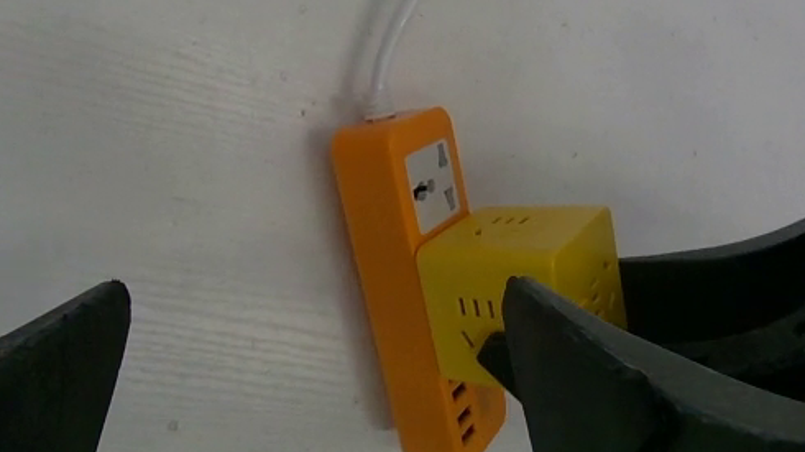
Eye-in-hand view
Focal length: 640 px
<question>left or right of the jaws: the orange socket block at (398,173)
Tell me briefly.</question>
<answer>Right.</answer>
<question>If we only count the gripper's forward direction, how far is the orange socket block at (398,173) from the fingertips? Tell me briefly.</question>
<answer>8.8 cm or so.</answer>
